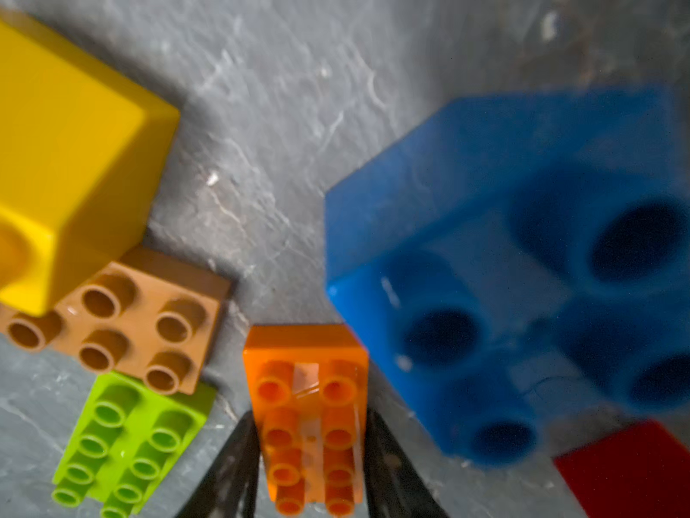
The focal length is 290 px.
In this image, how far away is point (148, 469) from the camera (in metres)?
0.084

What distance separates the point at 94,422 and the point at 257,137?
9.0 centimetres

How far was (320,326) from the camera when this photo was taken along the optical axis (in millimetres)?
78

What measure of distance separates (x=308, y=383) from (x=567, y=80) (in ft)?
0.266

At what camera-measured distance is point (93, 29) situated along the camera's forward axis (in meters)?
0.049

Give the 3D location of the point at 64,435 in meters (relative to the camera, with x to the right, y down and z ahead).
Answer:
(-0.102, 0.060, 0.095)

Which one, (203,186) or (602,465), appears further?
(602,465)

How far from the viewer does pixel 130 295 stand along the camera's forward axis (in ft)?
0.199

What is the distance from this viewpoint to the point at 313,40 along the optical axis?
53 millimetres

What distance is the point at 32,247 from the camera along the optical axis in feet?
0.121

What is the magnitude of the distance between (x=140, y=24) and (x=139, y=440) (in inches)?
3.95

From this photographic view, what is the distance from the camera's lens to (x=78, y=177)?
0.130 ft

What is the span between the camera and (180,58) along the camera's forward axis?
0.052m

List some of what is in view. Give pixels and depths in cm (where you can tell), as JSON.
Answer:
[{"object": "yellow brick", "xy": [27, 157], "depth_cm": 3.7}, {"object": "oblong orange brick", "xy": [305, 358], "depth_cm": 7.2}, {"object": "lime plate", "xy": [127, 440], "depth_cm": 8.1}, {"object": "brown plate", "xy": [140, 313], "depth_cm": 6.3}, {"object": "red brick", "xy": [640, 467], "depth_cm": 9.5}, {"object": "blue brick", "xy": [520, 270]}]

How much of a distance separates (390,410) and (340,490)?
2.6 centimetres

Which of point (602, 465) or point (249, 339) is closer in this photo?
point (249, 339)

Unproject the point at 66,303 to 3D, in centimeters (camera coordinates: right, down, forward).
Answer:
(-6.5, 1.0, 6.1)
